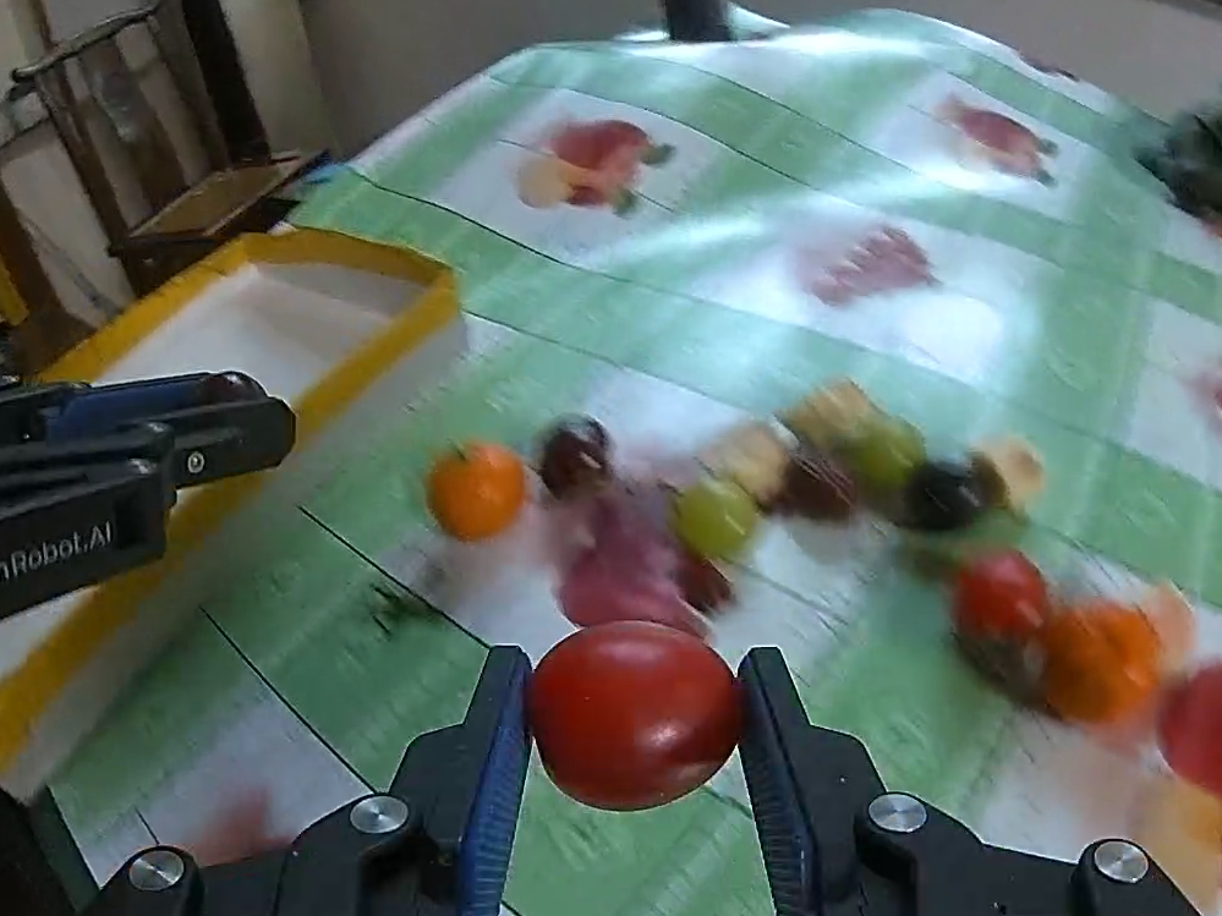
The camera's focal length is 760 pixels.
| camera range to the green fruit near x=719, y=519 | 24 cm |
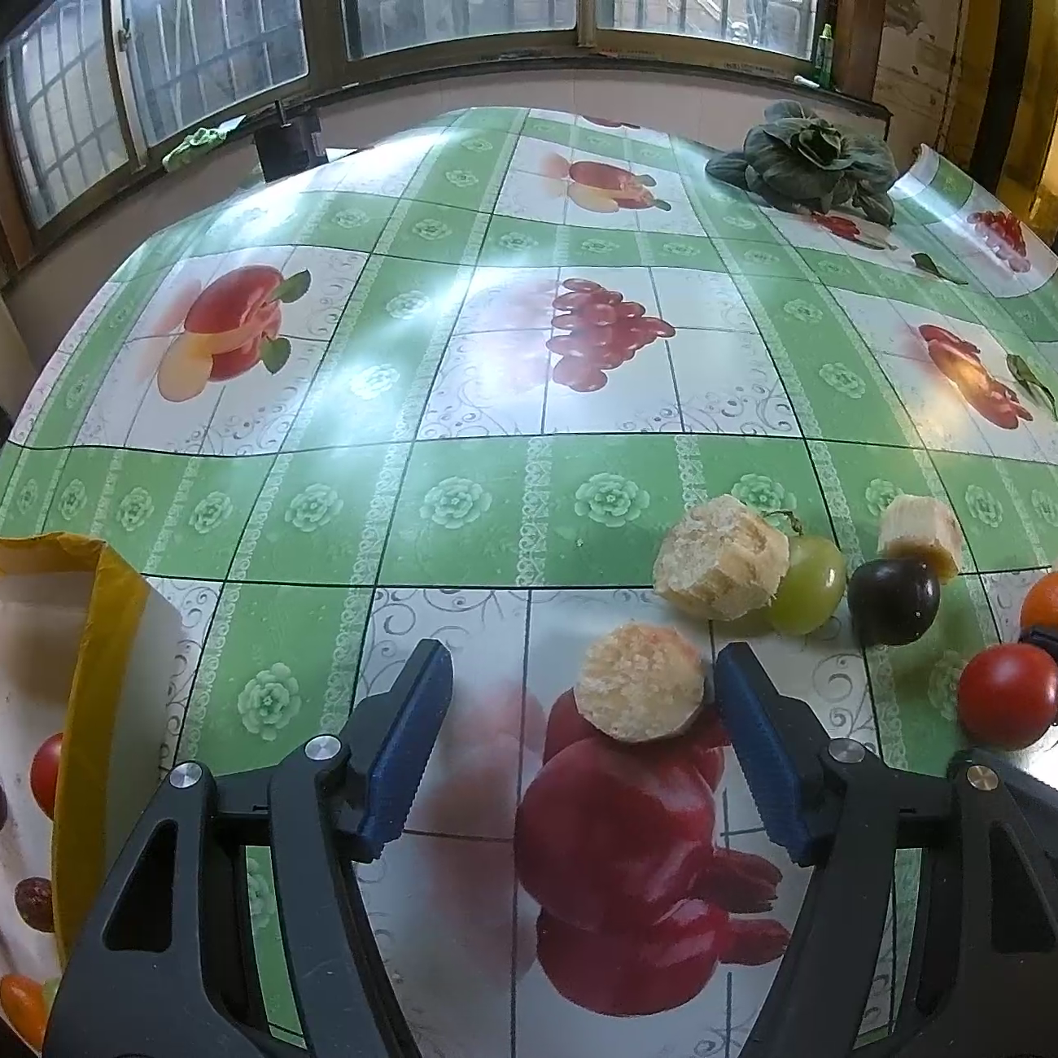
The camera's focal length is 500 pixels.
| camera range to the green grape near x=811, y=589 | 12 cm |
